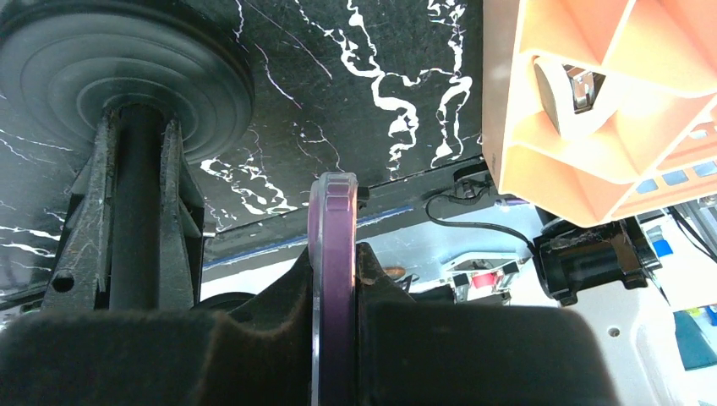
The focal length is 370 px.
larger camera distance the spot at pixel x=561, y=123 or the spot at pixel x=7, y=285: The spot at pixel x=7, y=285
range the spot at pixel x=283, y=253 to the spot at pixel x=7, y=285: 29.0 cm
depth reading for the spot at pixel x=119, y=296: 14.4 cm
more remote of the spot at pixel x=428, y=88 and the spot at pixel x=418, y=131: The spot at pixel x=418, y=131
point-to-point distance the spot at pixel x=428, y=88–the spot at pixel x=565, y=37: 9.0 cm
the spot at pixel x=565, y=37 distance from viewpoint: 16.1 cm
